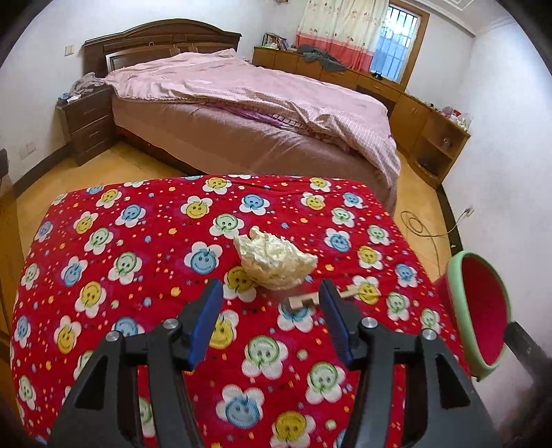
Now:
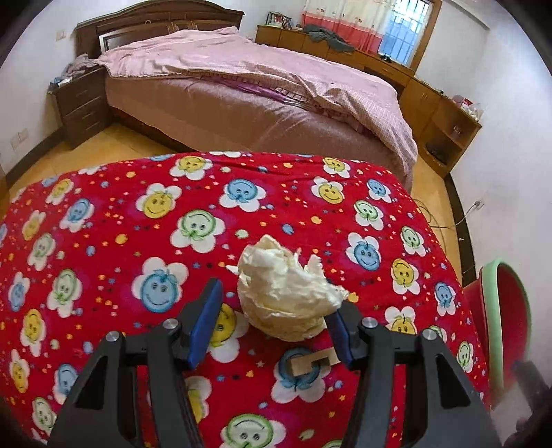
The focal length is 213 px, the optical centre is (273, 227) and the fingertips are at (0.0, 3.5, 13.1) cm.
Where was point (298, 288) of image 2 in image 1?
[293, 258]
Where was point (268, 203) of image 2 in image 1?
[271, 209]
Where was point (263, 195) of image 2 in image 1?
[268, 204]
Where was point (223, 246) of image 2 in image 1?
[243, 235]
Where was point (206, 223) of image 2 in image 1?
[232, 222]
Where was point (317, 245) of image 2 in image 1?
[304, 235]
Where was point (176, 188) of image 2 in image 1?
[208, 199]
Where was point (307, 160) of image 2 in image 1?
[298, 180]
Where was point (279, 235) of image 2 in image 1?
[279, 229]
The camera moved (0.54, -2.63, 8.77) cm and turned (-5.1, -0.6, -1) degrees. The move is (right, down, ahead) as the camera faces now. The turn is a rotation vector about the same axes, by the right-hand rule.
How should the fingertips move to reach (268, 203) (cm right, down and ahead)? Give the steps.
In image 1: (271, 209)
Lens distortion: too large to triangulate
Estimated depth ≈ 18.1 cm
Right of the camera = (x - centre x) * depth / focal length = (268 - 273) * 18.1 / 213 = -0.4 cm
Down from the camera = (y - centre y) * depth / focal length = (203 - 227) * 18.1 / 213 = -2.0 cm
From the fingertips = (right, down, depth) - fingertips = (-0.4, -2.0, 18.1) - (0.0, 3.5, 13.1) = (-0.4, -5.5, 5.0) cm
Would closing now pinch that exact spot? no
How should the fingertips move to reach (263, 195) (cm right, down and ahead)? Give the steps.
In image 1: (268, 204)
Lens distortion: small
Without the rotation = (268, 204) rotated by (5.1, 0.6, 1) degrees = (271, 185)
Shift in y = 185 - 195 = -10 px
Pixels from centre = 185 - 227 = -42 px
Depth = (focal length * move down - pixels from centre * move ahead) / shift = (213 * (-2.63) - (-42) * 8.77) / (-10) = (-560.19 - (-368.34)) / (-10) = -191.85 / (-10) = 19.2 cm
Right of the camera = (x - centre x) * depth / focal length = (263 - 273) * 19.2 / 213 = -0.9 cm
Down from the camera = (y - centre y) * depth / focal length = (195 - 227) * 19.2 / 213 = -2.9 cm
From the fingertips = (right, down, depth) - fingertips = (-0.9, -2.9, 19.2) - (0.0, 3.5, 13.1) = (-0.9, -6.4, 6.1) cm
Would closing now pinch that exact spot? no
